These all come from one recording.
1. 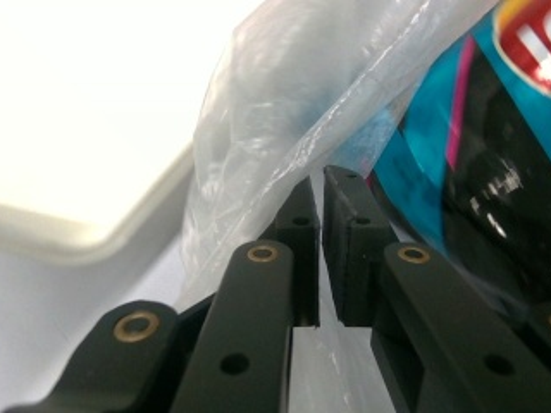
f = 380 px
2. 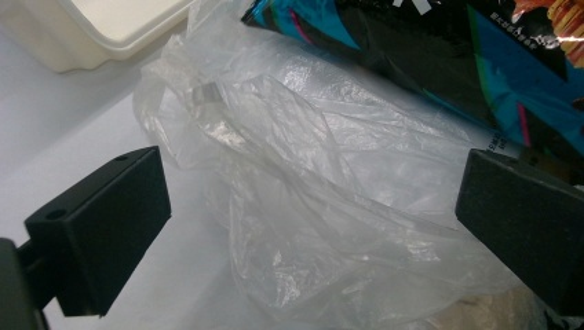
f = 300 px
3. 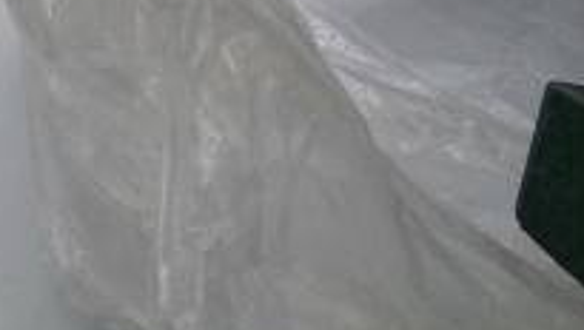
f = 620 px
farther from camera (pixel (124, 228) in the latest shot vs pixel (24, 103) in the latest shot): pixel (24, 103) in the latest shot
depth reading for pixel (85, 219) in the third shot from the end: 6.4 inches
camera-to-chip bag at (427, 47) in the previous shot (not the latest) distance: 5.4 inches
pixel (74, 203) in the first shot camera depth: 6.5 inches
